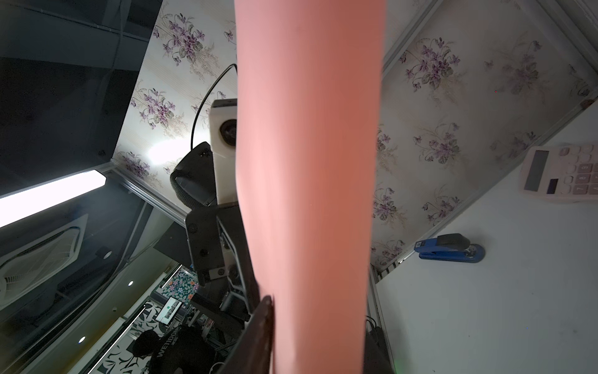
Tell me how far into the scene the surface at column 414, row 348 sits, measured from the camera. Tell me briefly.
Depth: 0.457 m.

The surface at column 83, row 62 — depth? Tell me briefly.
1.857 m, roughly.

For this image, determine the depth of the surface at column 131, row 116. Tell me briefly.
Estimated at 0.668 m.

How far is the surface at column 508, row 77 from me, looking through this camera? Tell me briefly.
It's 0.514 m away.

